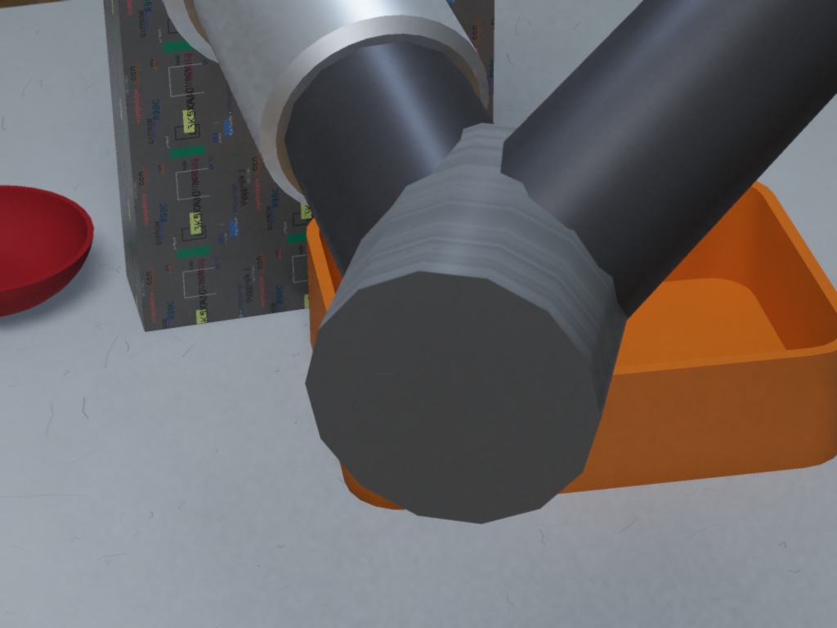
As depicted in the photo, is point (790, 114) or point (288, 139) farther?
point (288, 139)

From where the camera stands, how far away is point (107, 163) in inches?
48.03

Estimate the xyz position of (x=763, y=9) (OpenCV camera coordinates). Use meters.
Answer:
(0.072, -0.064, 0.476)

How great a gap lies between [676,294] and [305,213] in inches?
7.22

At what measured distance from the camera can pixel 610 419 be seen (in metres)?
0.945

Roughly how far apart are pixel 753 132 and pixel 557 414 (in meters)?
0.079

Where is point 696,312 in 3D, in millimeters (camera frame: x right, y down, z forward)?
(132, -1, 1079)

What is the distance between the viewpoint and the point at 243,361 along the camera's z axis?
1051 millimetres

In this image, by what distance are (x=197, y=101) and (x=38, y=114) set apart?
27.6 centimetres

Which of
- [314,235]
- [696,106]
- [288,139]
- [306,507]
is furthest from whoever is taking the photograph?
[314,235]

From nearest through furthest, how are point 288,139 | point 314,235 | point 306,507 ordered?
point 288,139 < point 306,507 < point 314,235

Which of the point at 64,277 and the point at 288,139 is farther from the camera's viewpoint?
the point at 64,277

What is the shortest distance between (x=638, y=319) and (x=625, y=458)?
0.435ft

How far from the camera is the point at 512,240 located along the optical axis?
442mm

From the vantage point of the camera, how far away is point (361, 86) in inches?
19.54

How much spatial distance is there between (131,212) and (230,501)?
168mm

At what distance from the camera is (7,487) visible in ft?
3.172

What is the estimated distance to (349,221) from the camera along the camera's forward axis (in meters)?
0.478

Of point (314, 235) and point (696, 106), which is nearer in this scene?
point (696, 106)

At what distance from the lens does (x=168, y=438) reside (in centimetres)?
99.8

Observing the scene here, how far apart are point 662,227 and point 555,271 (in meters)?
0.035

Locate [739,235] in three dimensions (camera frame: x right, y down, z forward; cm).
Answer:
(15.4, -3.8, 109.0)

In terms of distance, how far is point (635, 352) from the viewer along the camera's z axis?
105.0 centimetres
